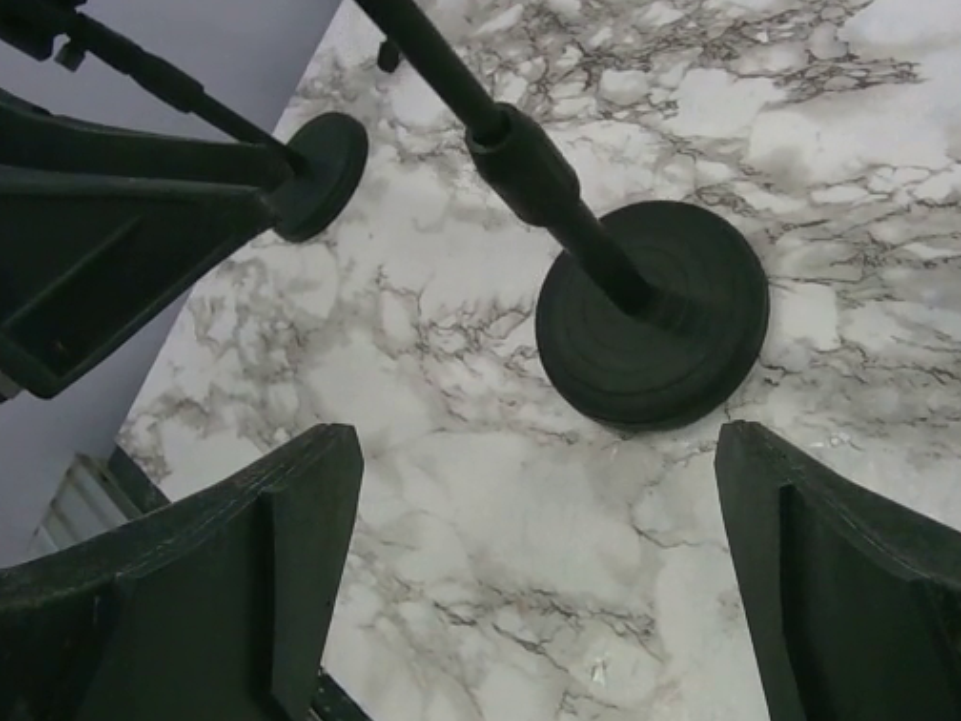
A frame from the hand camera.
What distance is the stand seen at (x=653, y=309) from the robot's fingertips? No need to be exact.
The stand seen at (x=653, y=309) sits 20cm from the gripper's fingertips.
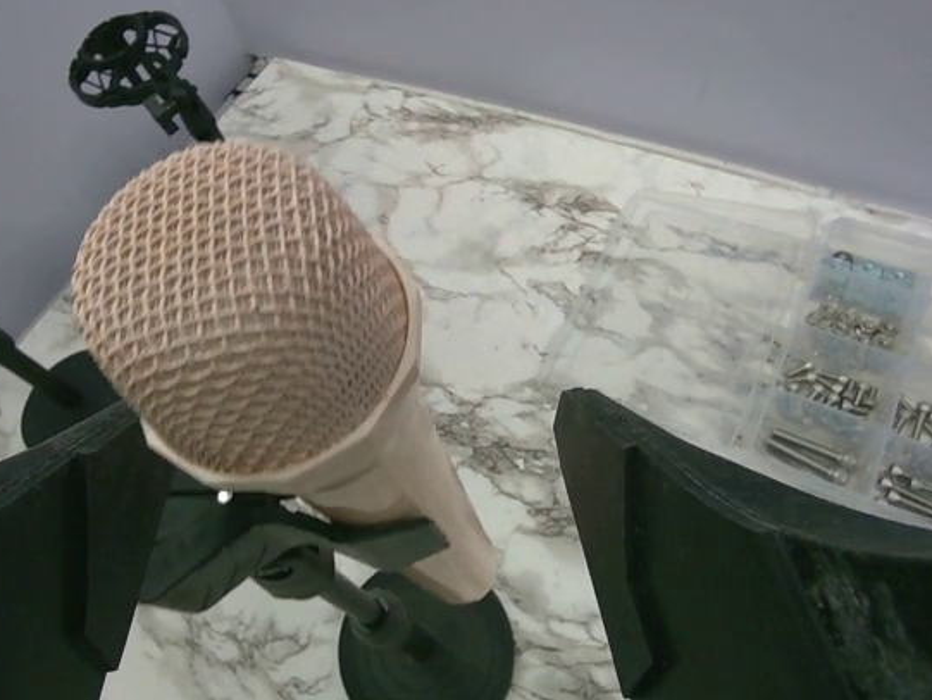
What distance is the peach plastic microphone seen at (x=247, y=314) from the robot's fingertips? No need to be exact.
The peach plastic microphone seen at (x=247, y=314) sits 7cm from the gripper's fingertips.
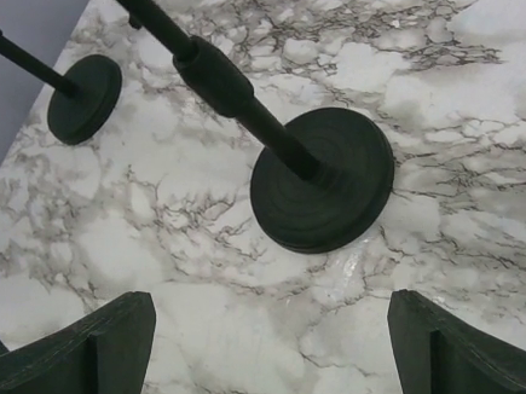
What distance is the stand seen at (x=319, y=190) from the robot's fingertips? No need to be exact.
The stand seen at (x=319, y=190) sits 19cm from the gripper's fingertips.
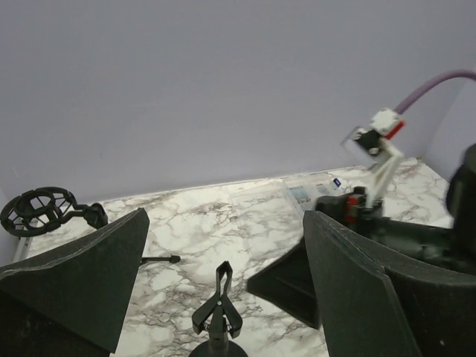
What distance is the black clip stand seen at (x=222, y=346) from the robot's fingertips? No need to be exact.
The black clip stand seen at (x=222, y=346) sits 27cm from the gripper's fingertips.
